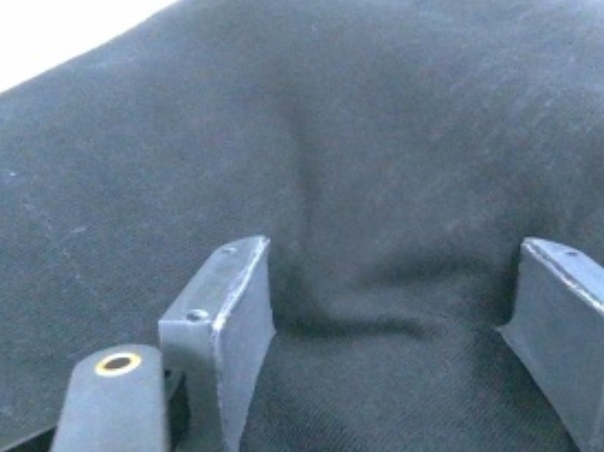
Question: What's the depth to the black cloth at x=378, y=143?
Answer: 0.146 m

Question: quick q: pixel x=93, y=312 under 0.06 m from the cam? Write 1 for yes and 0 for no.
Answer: 0

